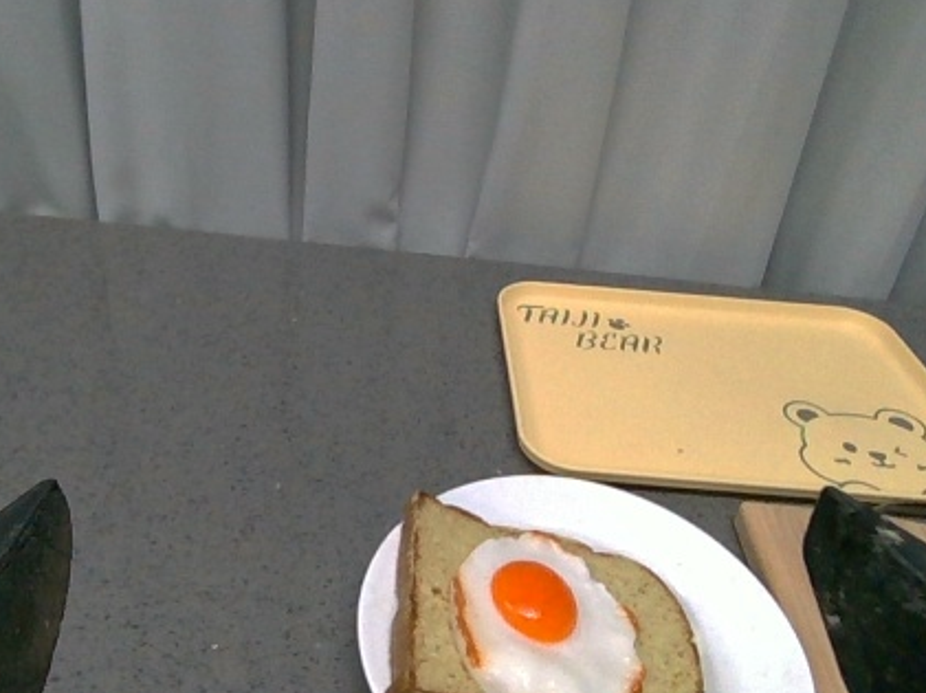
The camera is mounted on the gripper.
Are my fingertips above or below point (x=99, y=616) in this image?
above
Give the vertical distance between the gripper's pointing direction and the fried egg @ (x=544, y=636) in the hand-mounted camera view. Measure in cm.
down by 21.6
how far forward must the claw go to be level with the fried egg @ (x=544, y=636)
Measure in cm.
17.5
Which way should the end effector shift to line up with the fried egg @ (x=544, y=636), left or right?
right
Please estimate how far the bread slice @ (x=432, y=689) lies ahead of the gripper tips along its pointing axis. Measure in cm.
15.7
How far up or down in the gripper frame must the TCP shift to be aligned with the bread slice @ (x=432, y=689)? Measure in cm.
down by 22.5
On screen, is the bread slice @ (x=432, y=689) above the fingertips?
no
